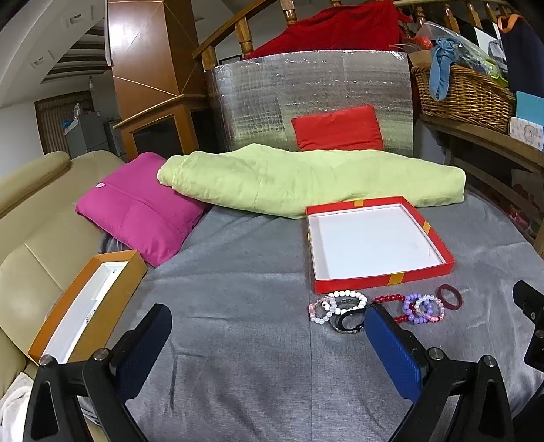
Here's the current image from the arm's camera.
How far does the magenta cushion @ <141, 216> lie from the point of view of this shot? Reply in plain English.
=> Approximately 20.8 inches.
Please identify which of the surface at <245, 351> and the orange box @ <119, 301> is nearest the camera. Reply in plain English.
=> It's the surface at <245, 351>.
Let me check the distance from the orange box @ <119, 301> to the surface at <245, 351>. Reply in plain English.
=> 12.0 inches or so.
